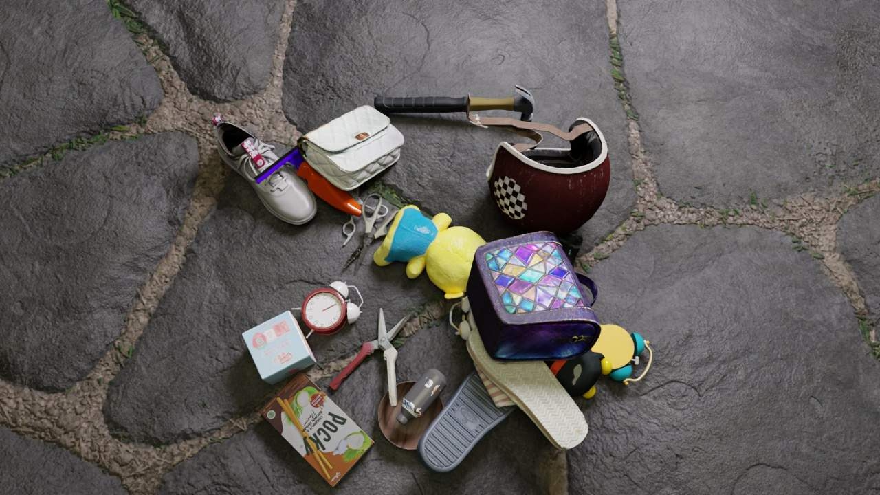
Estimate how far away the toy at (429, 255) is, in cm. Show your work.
Opposite edges: (384, 234), (469, 275)
True size parallel to the image plane ≈ 18.1 cm
Size in the image = √((469 − 384)² + (275 − 234)²) = 94 px
Focal length ≈ 630 px
Depth = focal length × true size / size in the image = 630 × 18.1 / 94 = 121.3 cm
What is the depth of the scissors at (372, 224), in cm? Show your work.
Opposite edges: (387, 201), (341, 271)
True size parallel to the image plane ≈ 16.5 cm
Size in the image = √((387 − 341)² + (271 − 201)²) = 84 px
Depth = focal length × true size / size in the image = 630 × 16.5 / 84 = 123.8 cm
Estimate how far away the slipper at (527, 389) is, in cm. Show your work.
Opposite edges: (472, 330), (584, 439)
True size parallel to the image plane ≈ 27.5 cm
Size in the image = √((584 − 472)² + (439 − 330)²) = 156 px
Depth = focal length × true size / size in the image = 630 × 27.5 / 156 = 111.1 cm
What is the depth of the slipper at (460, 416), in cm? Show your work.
Opposite edges: (489, 394), (424, 464)
True size parallel to the image plane ≈ 16.8 cm
Size in the image = √((489 − 424)² + (464 − 394)²) = 96 px
Depth = focal length × true size / size in the image = 630 × 16.8 / 96 = 110.2 cm
